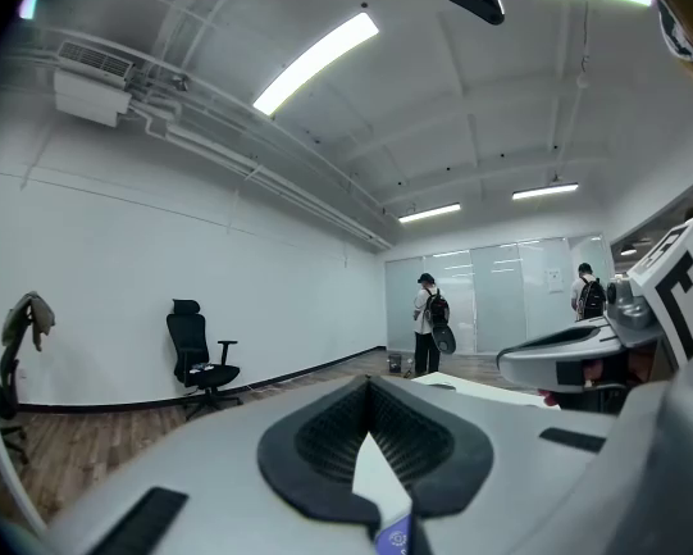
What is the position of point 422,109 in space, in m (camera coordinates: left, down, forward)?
(-0.965, -2.320, 2.051)

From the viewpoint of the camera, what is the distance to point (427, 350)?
2508 millimetres

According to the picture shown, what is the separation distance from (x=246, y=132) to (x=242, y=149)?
332 millimetres

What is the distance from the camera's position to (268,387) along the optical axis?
2386 millimetres

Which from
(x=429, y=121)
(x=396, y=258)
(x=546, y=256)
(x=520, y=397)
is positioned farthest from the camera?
(x=396, y=258)

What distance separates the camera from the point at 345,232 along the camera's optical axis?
4.163 m

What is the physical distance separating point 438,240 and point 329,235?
2.565 m

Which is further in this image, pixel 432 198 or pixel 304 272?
pixel 432 198

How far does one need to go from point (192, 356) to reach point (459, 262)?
4.810 m

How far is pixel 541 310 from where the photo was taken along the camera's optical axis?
8.856ft

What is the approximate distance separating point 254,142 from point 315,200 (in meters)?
1.222

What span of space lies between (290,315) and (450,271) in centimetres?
347.3

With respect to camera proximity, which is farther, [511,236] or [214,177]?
[511,236]

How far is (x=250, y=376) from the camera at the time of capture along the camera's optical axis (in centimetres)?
229.0

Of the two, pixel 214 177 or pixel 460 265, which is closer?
pixel 214 177

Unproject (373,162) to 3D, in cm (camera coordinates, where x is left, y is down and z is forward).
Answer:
(-45.2, -210.8, 322.1)

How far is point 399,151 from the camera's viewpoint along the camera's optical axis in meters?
2.923

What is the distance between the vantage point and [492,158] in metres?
2.682

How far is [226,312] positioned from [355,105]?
311.9 cm

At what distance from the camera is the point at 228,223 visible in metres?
2.272

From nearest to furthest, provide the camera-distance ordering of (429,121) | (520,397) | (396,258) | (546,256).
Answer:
(520,397), (429,121), (546,256), (396,258)

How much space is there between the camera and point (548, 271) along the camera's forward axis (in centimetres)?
269.3

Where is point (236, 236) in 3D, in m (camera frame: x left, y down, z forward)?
(1.427, -0.532, 2.350)
